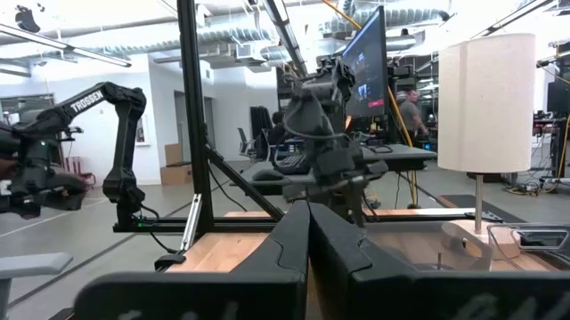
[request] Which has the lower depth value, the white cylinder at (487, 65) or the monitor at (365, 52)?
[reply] white cylinder
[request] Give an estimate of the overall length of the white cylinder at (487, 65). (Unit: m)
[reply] 0.237
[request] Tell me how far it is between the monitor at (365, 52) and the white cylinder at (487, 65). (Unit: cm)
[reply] 71.6
